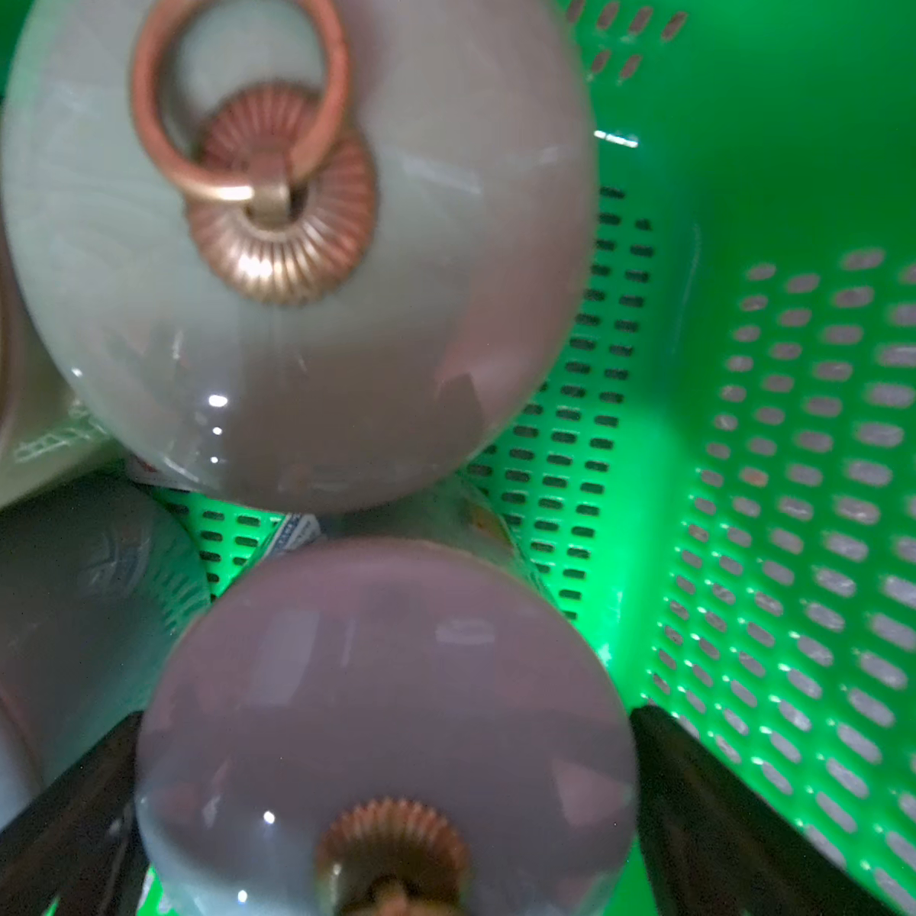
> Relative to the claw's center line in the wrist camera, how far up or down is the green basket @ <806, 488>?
30mm up.
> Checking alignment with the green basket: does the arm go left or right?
Right.
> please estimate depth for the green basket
113mm.
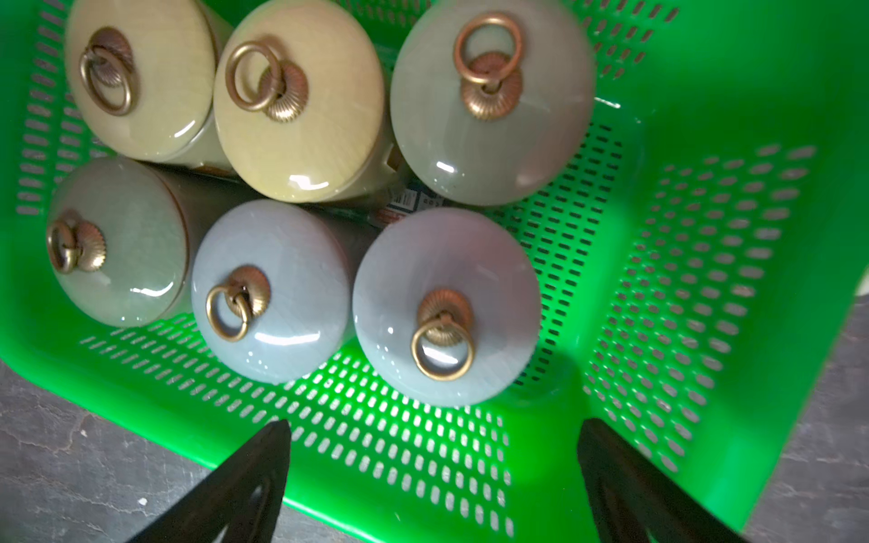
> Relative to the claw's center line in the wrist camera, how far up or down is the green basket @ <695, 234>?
36mm up.
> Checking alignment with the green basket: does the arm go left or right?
Right.
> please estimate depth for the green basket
144mm.
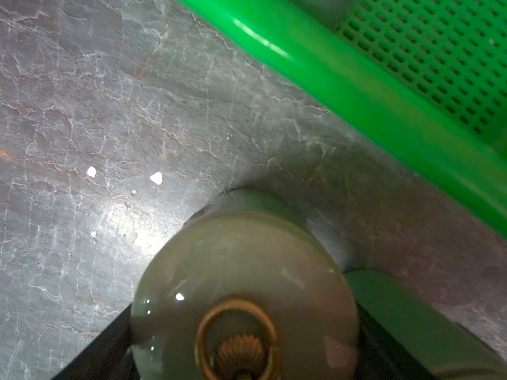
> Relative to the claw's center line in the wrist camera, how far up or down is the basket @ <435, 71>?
87mm up.
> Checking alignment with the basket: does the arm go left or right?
Right.
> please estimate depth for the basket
148mm.
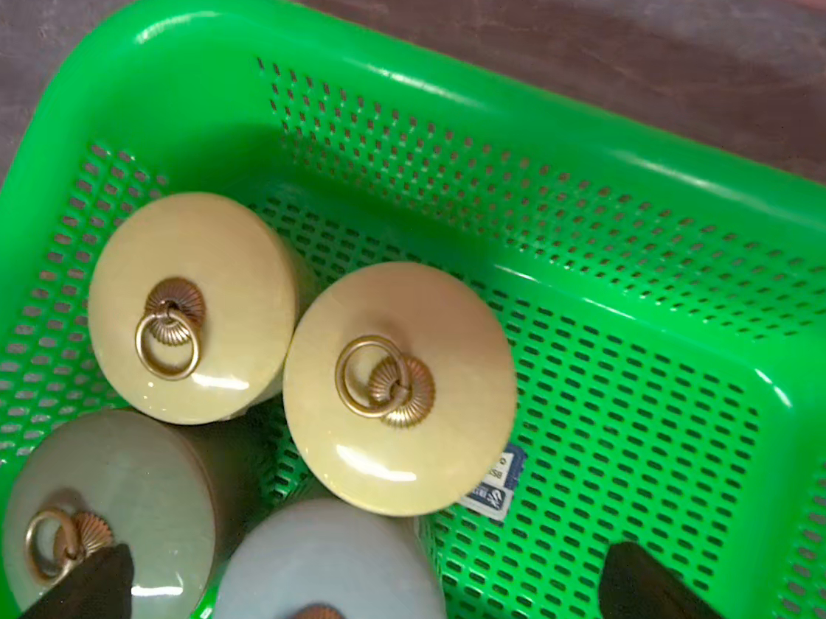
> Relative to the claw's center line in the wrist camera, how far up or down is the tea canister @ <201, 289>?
11mm up.
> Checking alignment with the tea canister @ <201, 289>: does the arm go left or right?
Left.
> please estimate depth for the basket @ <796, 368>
220mm.
